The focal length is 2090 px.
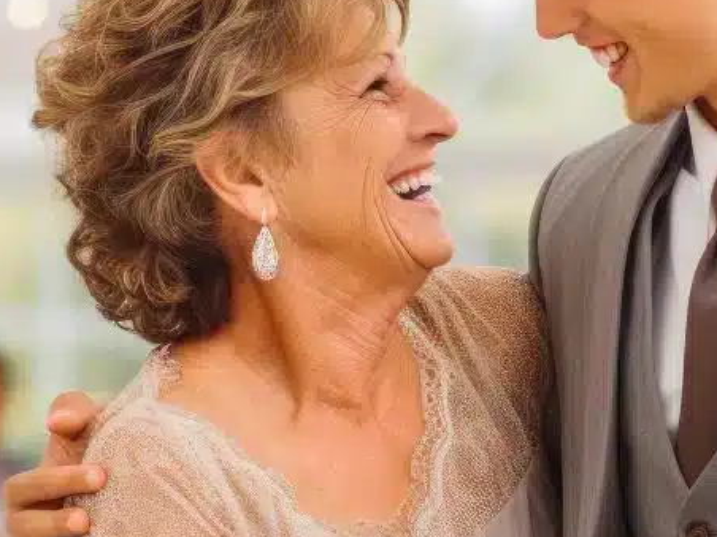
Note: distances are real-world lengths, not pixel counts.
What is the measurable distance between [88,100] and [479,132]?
682 centimetres

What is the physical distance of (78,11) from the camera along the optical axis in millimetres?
2135

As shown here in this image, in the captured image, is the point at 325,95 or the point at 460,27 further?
the point at 460,27

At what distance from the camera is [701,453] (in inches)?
72.2

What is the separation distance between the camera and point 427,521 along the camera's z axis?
2.07 meters

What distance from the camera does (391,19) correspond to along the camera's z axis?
2112 millimetres

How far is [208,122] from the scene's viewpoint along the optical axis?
2.04 metres

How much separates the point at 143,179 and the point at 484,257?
690 cm

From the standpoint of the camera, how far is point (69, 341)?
9.39 m

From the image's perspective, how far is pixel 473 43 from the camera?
9.16m

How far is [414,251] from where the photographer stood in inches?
81.2

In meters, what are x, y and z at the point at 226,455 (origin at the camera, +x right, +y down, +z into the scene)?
(-0.12, 0.18, 1.99)

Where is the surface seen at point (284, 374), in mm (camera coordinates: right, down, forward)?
(-74, 108, 2138)

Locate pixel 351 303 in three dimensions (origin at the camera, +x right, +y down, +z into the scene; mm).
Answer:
(-7, 35, 2107)

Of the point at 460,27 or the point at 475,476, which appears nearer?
the point at 475,476

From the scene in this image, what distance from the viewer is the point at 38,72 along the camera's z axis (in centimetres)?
221

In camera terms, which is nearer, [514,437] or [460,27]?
[514,437]

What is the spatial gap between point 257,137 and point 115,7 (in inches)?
7.4

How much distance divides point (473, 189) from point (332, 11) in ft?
22.6

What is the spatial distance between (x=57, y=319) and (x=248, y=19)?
24.5 ft

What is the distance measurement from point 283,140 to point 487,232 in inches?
273
